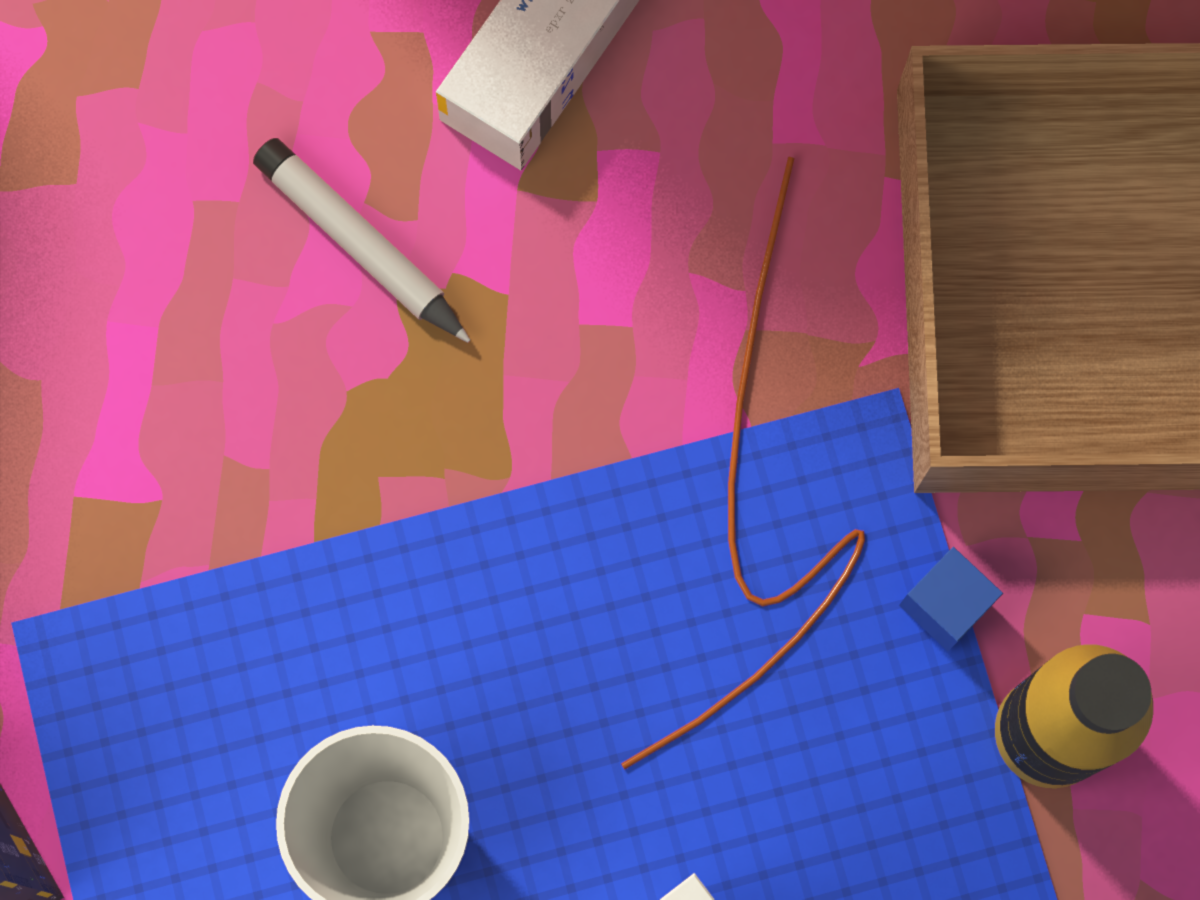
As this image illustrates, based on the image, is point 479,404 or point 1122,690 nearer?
point 1122,690

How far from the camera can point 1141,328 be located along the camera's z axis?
3.793ft

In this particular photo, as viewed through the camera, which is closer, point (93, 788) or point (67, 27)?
point (93, 788)

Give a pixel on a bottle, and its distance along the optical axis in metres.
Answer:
(1074, 716), 1.002 metres

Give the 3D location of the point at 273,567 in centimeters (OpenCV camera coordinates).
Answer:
(-14.6, 5.2, 113.0)

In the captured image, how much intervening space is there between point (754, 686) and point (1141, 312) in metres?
0.25

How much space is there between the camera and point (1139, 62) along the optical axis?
1.14 meters

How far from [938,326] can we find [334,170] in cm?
28.8

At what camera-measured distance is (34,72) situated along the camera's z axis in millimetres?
1184

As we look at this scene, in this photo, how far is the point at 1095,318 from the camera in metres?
1.16

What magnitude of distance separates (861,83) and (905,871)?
36.6 centimetres

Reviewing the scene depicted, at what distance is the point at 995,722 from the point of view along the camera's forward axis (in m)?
1.12

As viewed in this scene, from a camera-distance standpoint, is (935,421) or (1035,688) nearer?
(1035,688)

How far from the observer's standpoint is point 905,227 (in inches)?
45.66

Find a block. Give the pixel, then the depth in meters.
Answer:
[950,598], 1.100 meters

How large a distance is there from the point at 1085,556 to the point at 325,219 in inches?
14.81

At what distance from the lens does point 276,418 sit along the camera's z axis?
1.15 metres

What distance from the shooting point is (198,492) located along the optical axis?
1.14 metres

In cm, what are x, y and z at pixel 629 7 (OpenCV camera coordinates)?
(1.4, -20.7, 118.4)
